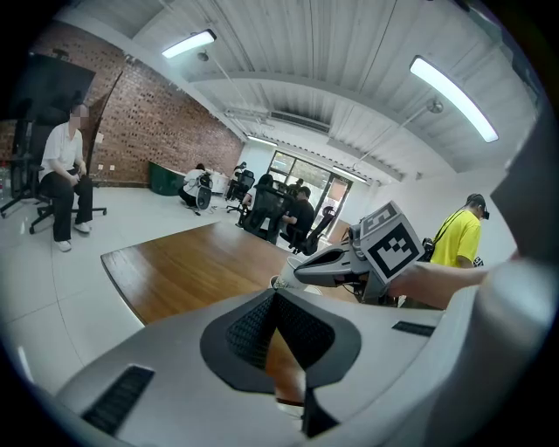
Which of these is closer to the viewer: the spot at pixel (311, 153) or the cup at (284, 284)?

the cup at (284, 284)

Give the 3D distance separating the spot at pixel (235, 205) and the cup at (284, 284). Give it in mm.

around 4222 mm

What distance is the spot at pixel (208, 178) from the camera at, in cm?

around 248.4 cm

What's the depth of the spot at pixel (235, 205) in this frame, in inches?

around 165.0 in

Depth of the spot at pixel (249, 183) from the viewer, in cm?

around 371.3 cm

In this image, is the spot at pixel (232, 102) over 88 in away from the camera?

yes

